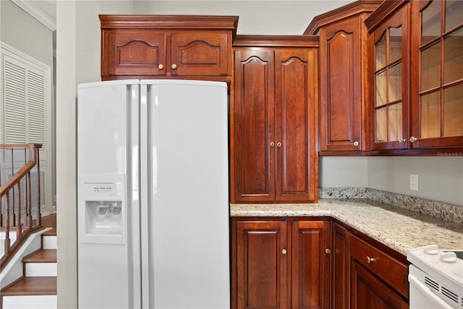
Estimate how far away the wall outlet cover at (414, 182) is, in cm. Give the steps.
Edge pixels: (414, 174), (413, 190)
True size ≈ 11.8 cm
Size in pixels = √((414 - 413)² + (190 - 174)²) = 16 px
Focal length ≈ 280 px
Depth = focal length · true size / size in pixels = 280 · 11.8 / 16 = 206.5 cm
